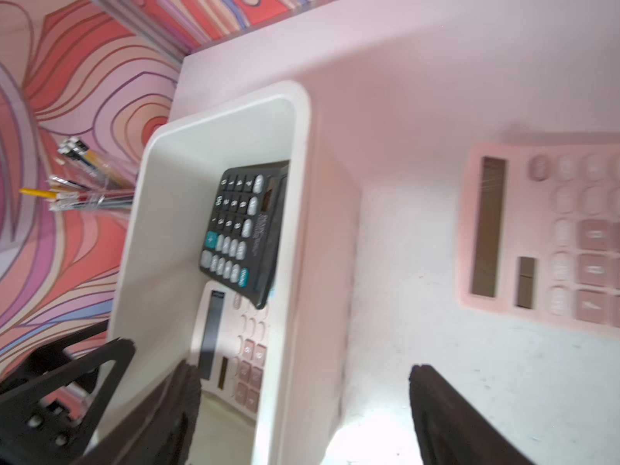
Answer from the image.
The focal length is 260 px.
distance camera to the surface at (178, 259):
28.2 cm
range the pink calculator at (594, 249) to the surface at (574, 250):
0.9 cm
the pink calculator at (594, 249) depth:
17.3 cm
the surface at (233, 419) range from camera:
25.5 cm
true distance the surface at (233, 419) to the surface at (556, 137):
36.7 cm
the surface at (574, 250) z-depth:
17.9 cm
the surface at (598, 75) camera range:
20.0 cm
